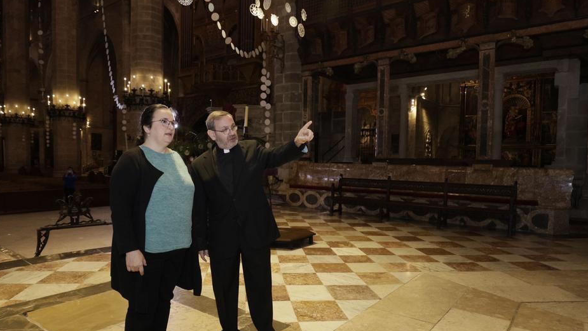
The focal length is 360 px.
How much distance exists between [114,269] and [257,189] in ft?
3.08

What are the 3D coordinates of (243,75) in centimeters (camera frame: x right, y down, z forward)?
(-220, -378, 1502)

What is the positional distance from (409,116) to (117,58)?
15756 millimetres

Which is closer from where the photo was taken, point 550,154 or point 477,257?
point 477,257

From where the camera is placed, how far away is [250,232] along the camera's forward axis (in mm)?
2140

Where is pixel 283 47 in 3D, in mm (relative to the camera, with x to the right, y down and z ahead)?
(-381, -3704, 11300)

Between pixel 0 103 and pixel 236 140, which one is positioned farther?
pixel 0 103

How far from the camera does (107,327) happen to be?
252 centimetres

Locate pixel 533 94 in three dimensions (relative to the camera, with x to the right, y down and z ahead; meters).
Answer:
(8.89, -2.64, 14.31)

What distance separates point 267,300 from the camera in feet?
7.26

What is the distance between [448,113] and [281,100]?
969 centimetres

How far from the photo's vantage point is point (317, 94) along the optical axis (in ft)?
37.3

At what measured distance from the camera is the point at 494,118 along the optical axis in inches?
404

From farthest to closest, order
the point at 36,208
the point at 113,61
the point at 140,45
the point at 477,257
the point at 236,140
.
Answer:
the point at 113,61 → the point at 140,45 → the point at 36,208 → the point at 477,257 → the point at 236,140

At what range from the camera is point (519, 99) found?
47.7ft

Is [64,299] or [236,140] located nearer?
[236,140]

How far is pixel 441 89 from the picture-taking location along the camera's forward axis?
17.1m

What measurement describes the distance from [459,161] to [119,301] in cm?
784

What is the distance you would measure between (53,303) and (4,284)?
1001 millimetres

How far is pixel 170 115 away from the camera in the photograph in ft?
6.56

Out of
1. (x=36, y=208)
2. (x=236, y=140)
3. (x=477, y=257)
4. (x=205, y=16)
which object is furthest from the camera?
(x=205, y=16)

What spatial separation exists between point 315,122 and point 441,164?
4.65 metres

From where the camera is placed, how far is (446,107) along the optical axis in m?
17.4
